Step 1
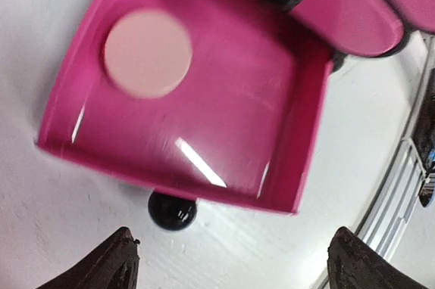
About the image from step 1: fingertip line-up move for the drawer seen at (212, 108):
Left 1.6 centimeters; up 1.0 centimeters.
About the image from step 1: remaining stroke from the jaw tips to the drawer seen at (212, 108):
10.7 centimeters.
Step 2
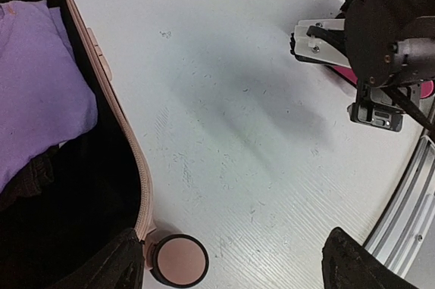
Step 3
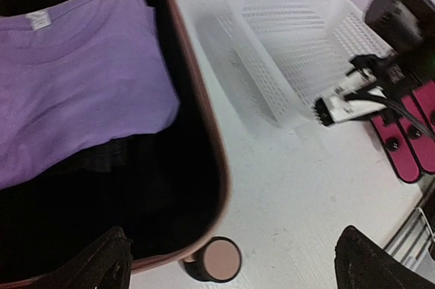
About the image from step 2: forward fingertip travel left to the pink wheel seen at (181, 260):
6.9 centimeters.
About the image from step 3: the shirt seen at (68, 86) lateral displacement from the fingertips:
Left 19.1 centimeters.
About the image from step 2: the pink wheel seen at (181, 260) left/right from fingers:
Left 5.0 centimeters.
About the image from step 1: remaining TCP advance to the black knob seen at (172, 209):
3.9 centimeters.
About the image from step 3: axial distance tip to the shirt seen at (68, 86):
18.1 centimeters.
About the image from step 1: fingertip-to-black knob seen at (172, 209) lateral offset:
Left 3.5 centimeters.
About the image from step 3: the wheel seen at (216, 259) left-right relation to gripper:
Left.
